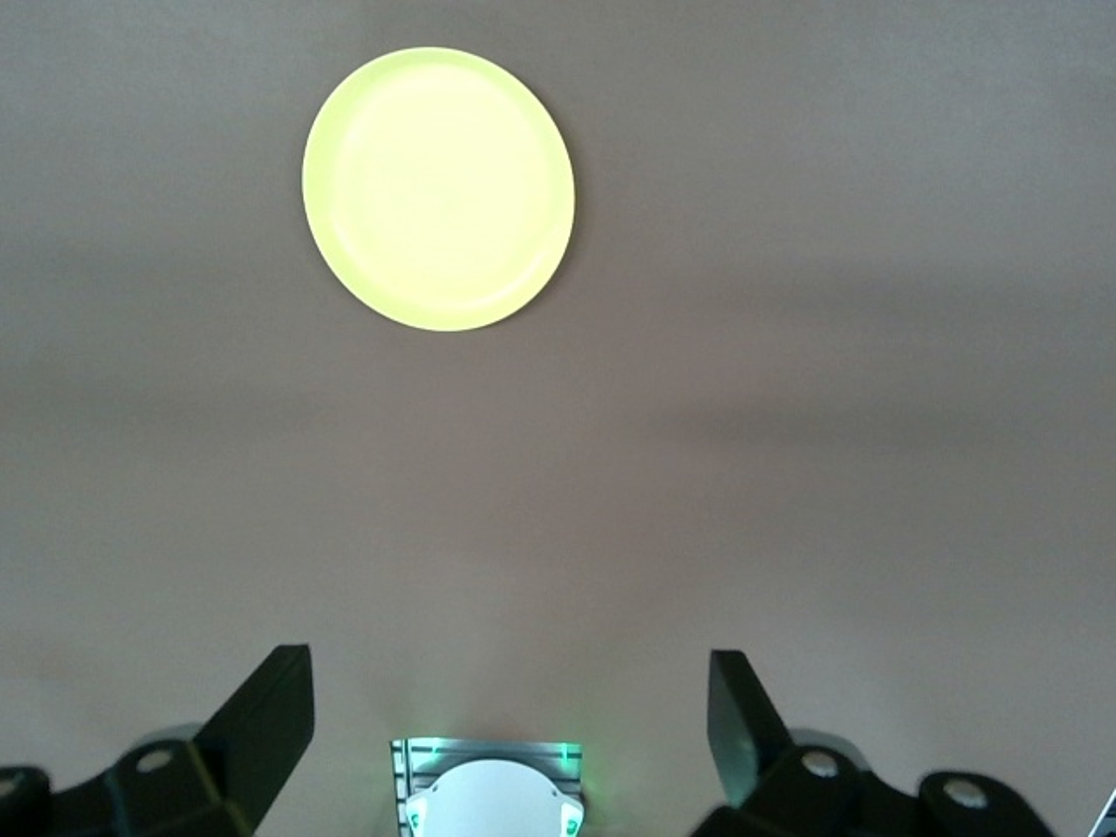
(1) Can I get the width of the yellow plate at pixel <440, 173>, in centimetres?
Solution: 18.6 centimetres
